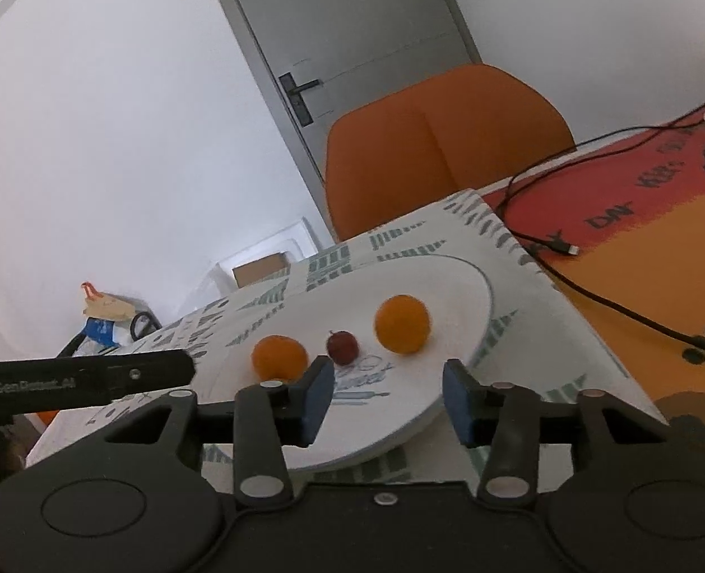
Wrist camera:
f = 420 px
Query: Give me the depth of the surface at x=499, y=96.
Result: 706 mm.
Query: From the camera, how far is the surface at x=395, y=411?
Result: 238 mm.
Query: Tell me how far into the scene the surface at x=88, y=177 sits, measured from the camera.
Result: 1680 mm.
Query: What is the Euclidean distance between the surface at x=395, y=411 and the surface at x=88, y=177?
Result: 2033 mm.
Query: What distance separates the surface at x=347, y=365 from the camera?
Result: 303 mm.
